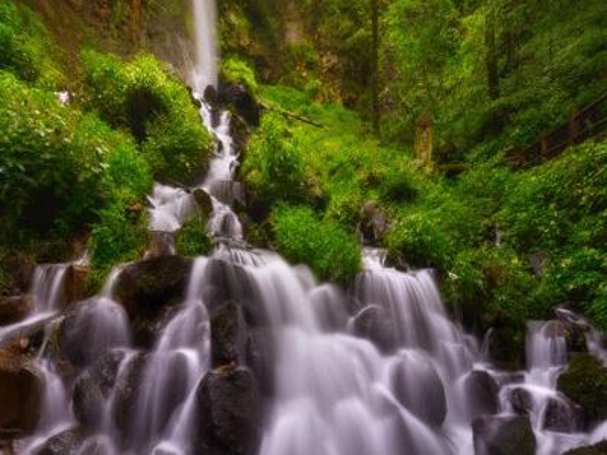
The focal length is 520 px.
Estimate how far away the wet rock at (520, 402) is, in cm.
660.2
